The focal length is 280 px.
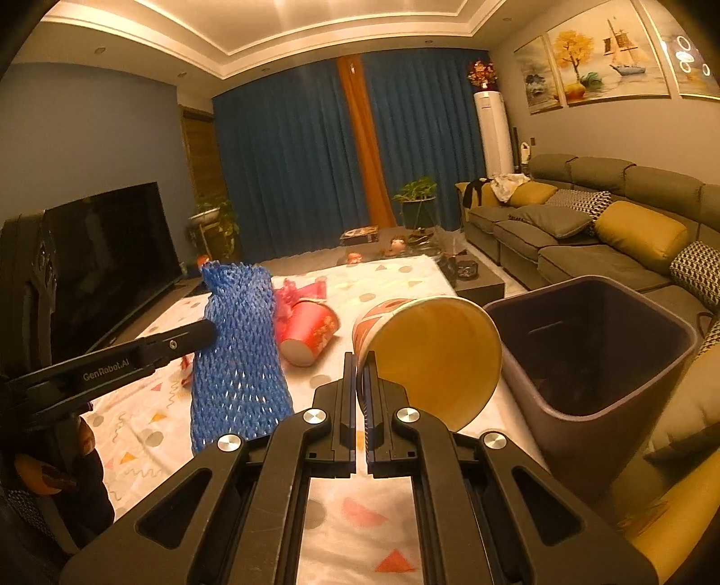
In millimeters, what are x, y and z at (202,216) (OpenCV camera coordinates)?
(-1344, -680, 2089)

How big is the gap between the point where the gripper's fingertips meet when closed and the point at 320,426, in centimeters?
5.5

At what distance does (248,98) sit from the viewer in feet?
8.703

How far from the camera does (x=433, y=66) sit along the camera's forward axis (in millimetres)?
2438

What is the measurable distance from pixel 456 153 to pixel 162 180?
124.35 inches

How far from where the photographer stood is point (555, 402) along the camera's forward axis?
1.156 feet

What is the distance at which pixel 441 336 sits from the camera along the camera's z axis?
14.5 cm

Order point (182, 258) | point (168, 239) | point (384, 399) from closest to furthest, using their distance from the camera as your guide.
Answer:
point (384, 399), point (168, 239), point (182, 258)

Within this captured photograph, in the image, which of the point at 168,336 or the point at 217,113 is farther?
the point at 217,113

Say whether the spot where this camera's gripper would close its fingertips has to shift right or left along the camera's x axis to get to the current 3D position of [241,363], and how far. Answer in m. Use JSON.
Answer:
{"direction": "left", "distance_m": 0.078}

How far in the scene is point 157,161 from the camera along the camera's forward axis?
1779 millimetres

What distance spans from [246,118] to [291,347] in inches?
139.68

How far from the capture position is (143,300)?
59.02 inches

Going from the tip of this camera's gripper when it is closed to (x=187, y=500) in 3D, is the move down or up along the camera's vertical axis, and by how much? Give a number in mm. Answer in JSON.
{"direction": "down", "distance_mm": 17}

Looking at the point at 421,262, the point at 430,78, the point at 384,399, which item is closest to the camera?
the point at 384,399

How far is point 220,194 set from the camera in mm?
2962

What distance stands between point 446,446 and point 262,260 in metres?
3.696

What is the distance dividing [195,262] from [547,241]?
8.322 ft

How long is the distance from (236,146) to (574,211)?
11.677 feet

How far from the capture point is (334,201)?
318.6 centimetres

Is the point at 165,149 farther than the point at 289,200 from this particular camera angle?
No

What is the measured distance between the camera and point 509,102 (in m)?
2.358

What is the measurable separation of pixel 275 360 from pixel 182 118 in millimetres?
3239

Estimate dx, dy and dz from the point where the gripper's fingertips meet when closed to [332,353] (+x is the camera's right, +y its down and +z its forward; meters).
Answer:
(-0.036, 0.046, 0.256)

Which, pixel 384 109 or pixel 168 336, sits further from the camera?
pixel 384 109

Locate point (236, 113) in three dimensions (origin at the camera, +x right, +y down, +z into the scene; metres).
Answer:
(-1.518, -2.290, 2.724)

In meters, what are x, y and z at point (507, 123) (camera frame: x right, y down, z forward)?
(1.833, -2.085, 2.563)
